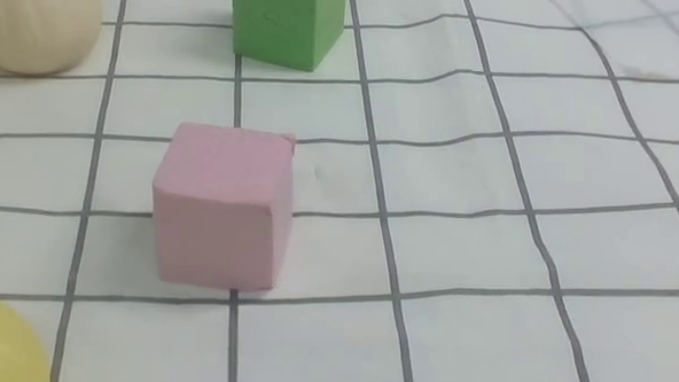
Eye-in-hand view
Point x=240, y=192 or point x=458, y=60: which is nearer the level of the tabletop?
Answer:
It's point x=458, y=60.
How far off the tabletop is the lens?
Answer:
The camera is at 8.4 inches.
